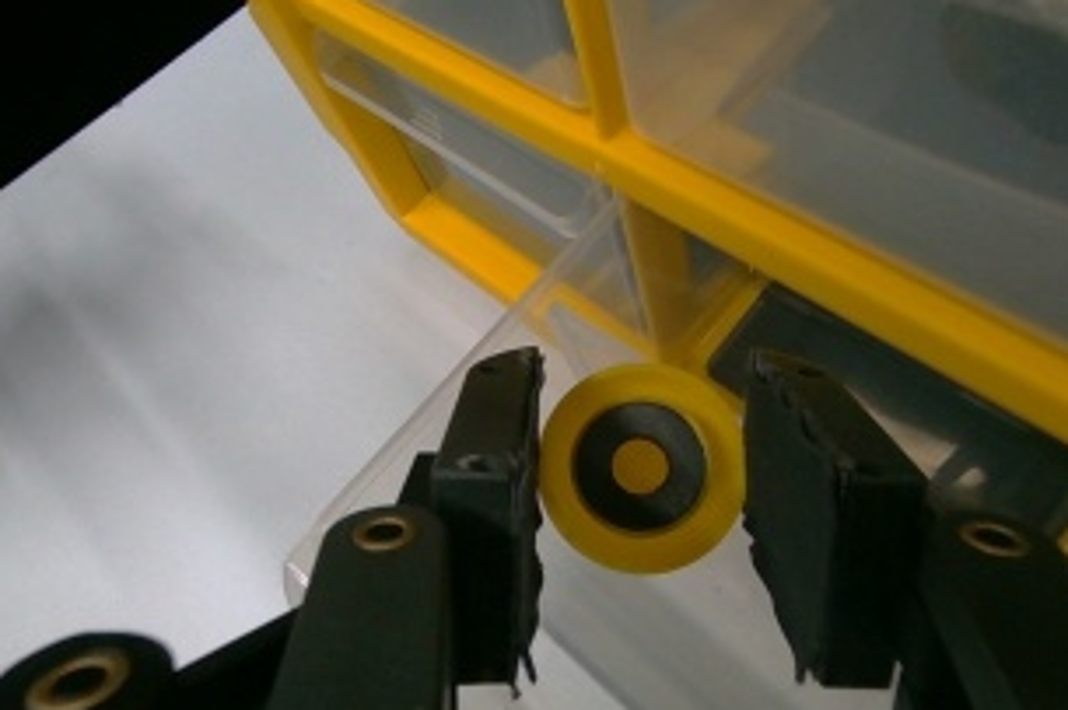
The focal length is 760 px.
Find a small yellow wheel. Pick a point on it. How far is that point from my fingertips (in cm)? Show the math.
Where the fingertips would meet: at (626, 397), depth ≈ 11.2 cm
Small yellow wheel: at (642, 435), depth ≈ 8.8 cm
Forward = object depth − fingertip depth = 8.8 − 11.2 = -2.4 cm
Right of the fingertips ≈ 0.0 cm
Down from the fingertips ≈ 0.3 cm
Straight-line distance = √(forward² + right² + down²) = √((-2.4)² + 0.0² + 0.3²) = 2.4 cm
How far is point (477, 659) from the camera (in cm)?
7.2
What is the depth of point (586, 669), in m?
0.219
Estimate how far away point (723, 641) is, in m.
0.214
